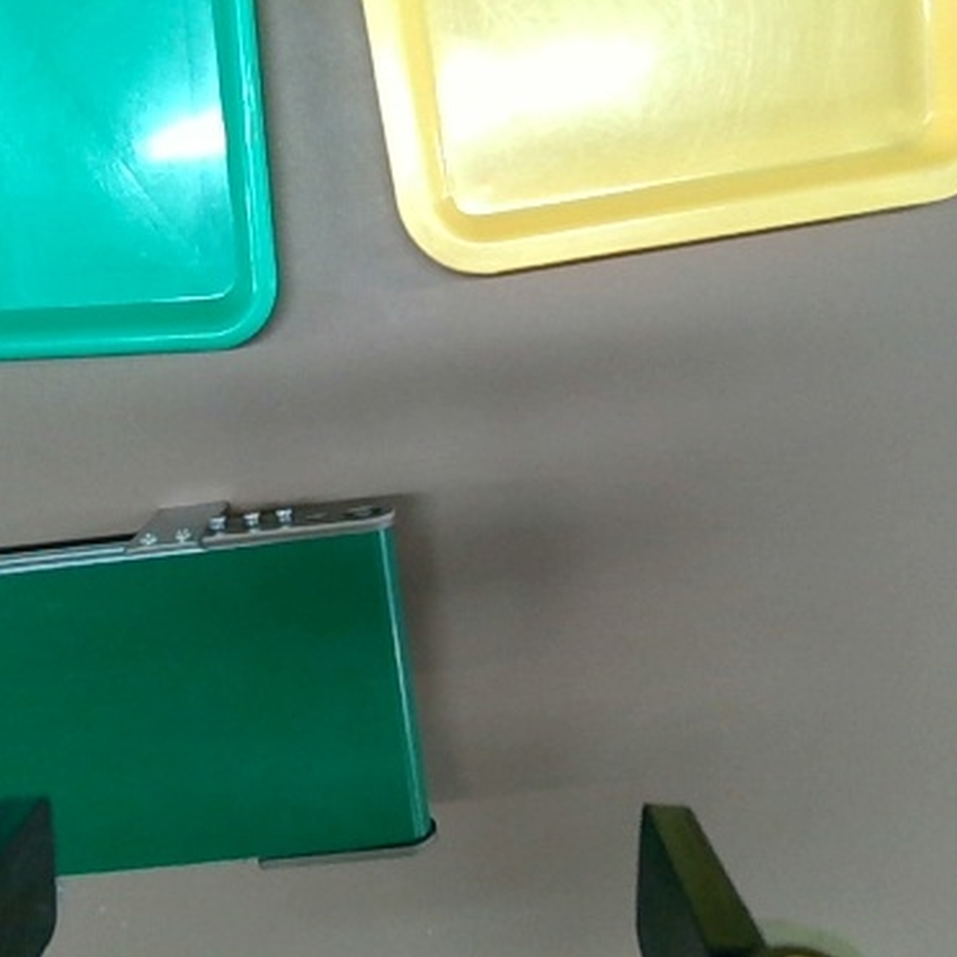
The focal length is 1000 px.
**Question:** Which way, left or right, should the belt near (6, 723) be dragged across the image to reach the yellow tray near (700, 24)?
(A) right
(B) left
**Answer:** (A) right

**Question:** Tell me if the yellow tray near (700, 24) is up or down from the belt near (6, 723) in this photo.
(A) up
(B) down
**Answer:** (A) up

